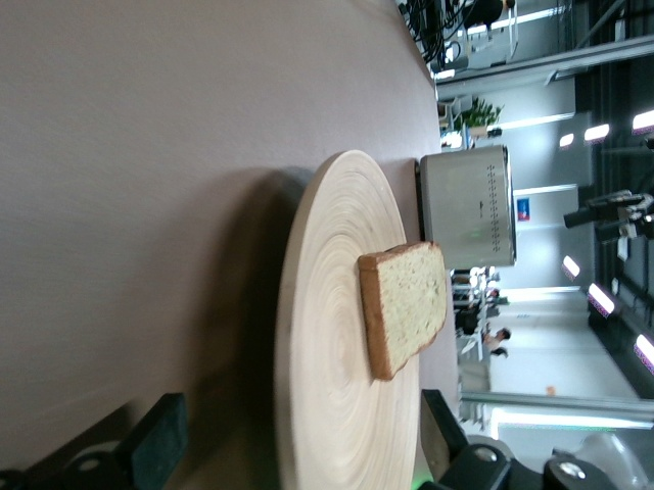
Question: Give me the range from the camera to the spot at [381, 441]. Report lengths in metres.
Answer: Roughly 0.35 metres.

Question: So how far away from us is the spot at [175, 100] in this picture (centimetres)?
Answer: 17 centimetres or so.

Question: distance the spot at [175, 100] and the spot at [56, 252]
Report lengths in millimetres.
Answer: Just about 87 millimetres.

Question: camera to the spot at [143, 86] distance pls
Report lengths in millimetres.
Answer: It's 158 millimetres away.

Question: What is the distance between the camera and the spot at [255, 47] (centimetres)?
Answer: Around 24 centimetres.

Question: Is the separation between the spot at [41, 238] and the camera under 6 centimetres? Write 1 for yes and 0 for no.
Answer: 0

